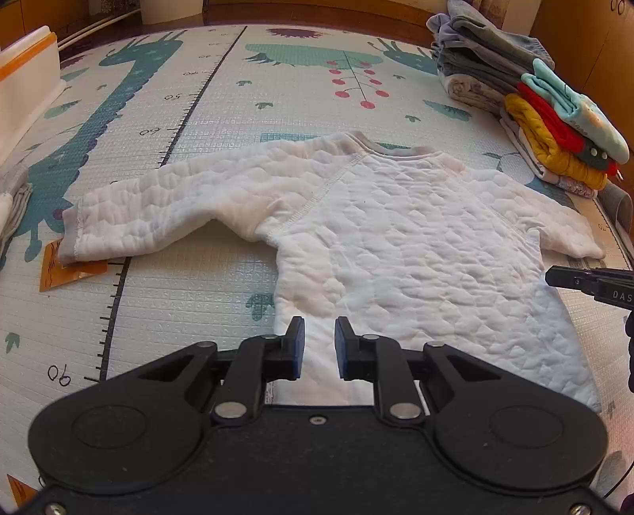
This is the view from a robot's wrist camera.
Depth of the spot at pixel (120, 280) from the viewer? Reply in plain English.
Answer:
It's roughly 203 millimeters from the lens.
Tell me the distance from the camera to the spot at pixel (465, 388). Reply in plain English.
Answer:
The spot at pixel (465, 388) sits about 62 millimeters away.
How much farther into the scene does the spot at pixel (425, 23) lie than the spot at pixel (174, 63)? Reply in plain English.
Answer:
By about 644 millimeters.
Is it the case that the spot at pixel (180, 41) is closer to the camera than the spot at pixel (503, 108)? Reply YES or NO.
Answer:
NO.
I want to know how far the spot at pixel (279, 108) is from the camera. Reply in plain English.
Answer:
Looks like 370 millimeters.
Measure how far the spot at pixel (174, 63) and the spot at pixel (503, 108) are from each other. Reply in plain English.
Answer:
Best guess: 670 millimeters.
